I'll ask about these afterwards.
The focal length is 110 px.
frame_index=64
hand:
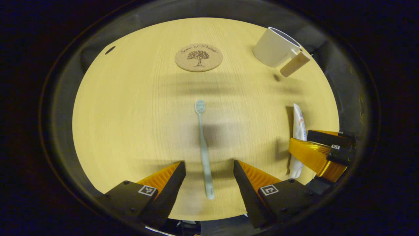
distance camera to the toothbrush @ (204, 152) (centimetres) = 15.1
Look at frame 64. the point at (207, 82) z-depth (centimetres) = 16.8
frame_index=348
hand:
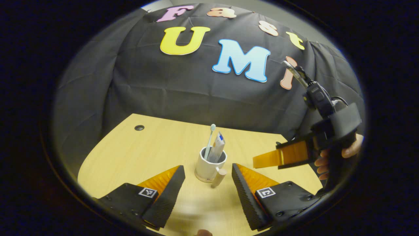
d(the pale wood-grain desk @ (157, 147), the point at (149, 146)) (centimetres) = 4.2
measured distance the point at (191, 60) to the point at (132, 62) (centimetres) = 51.7
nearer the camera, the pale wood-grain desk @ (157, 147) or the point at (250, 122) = pale wood-grain desk @ (157, 147)
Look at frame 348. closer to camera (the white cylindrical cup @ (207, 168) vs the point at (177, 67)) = white cylindrical cup @ (207, 168)
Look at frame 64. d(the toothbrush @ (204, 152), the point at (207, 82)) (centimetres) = 12.9
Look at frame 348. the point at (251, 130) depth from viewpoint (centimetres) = 89.2
